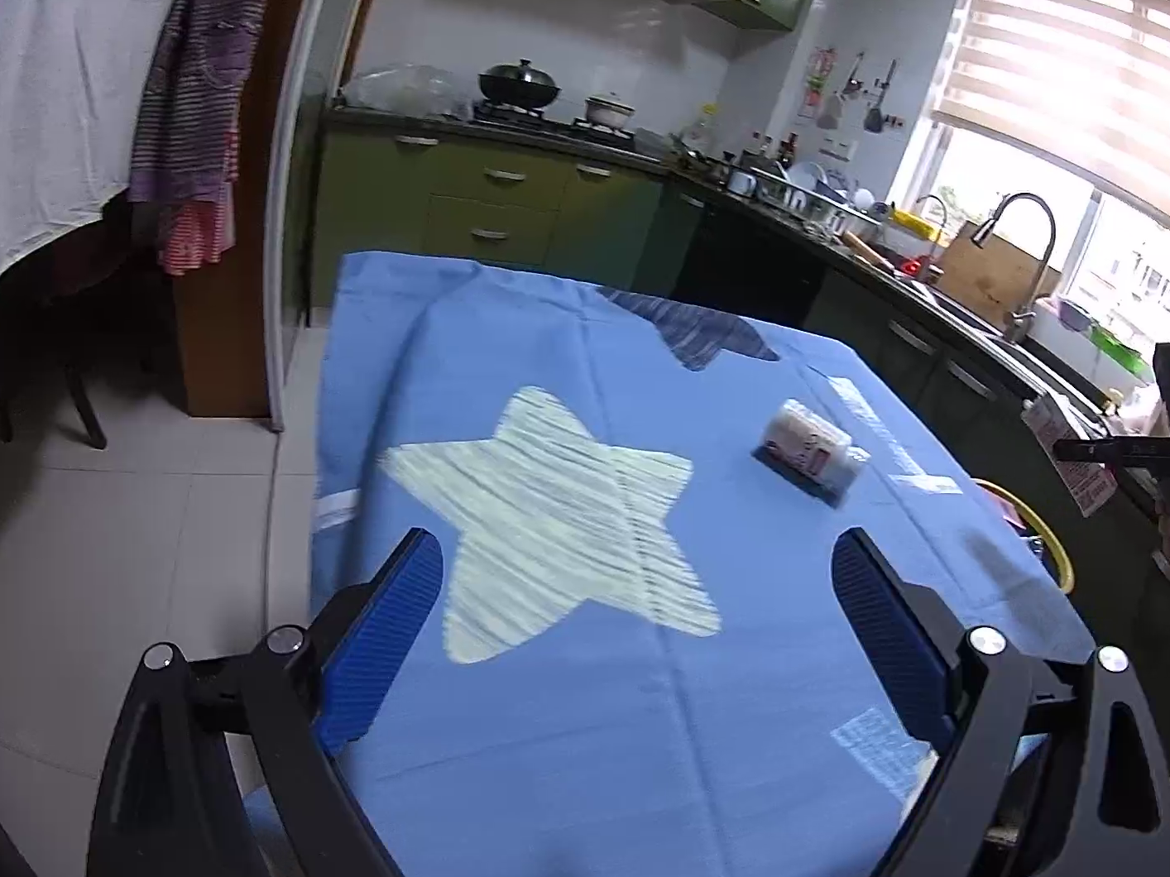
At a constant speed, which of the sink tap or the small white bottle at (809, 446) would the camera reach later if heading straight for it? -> the sink tap
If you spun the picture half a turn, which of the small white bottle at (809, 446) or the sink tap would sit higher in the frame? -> the small white bottle
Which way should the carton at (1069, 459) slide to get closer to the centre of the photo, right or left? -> left
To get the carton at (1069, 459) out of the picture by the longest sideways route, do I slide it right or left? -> left
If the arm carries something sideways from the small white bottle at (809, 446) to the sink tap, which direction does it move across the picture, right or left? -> right
